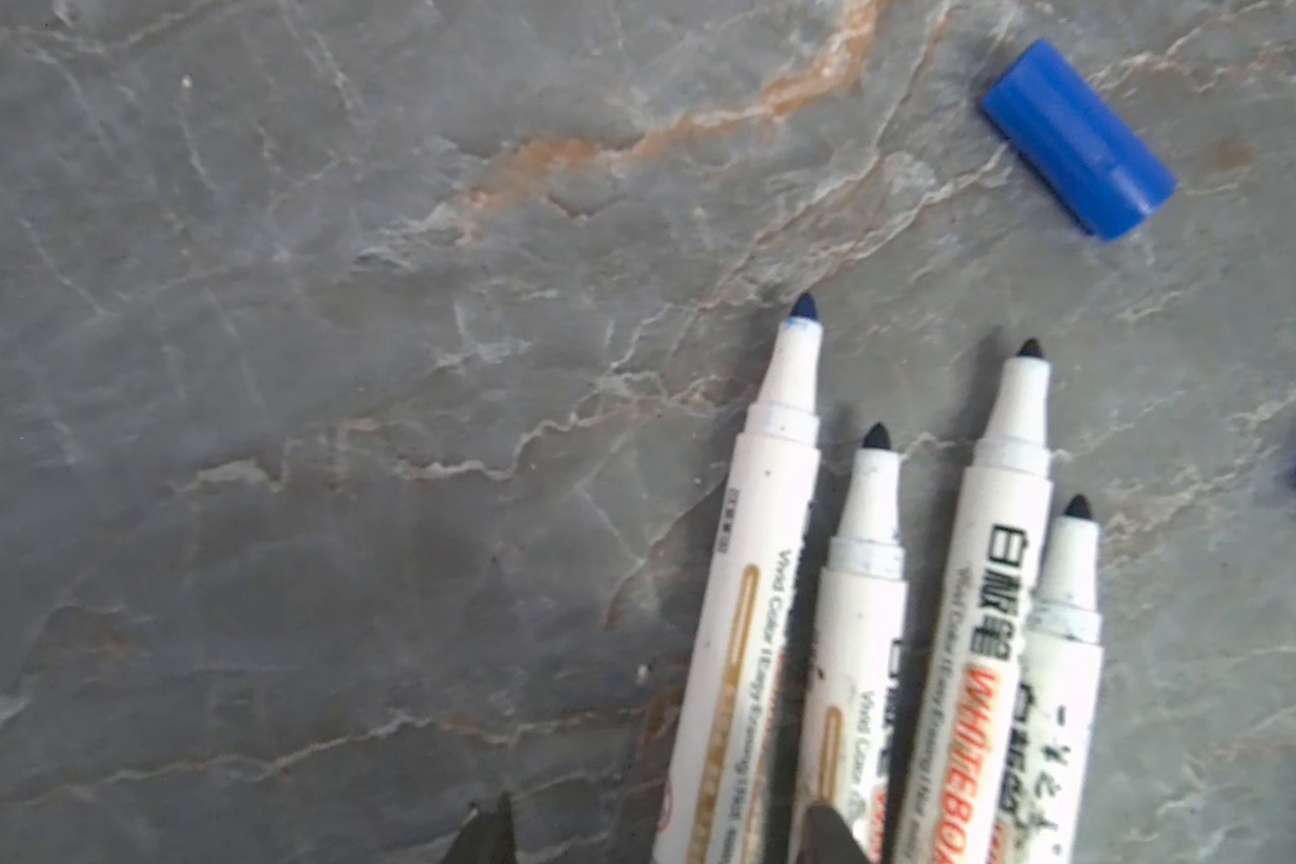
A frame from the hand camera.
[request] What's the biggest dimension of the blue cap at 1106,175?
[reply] 34 millimeters
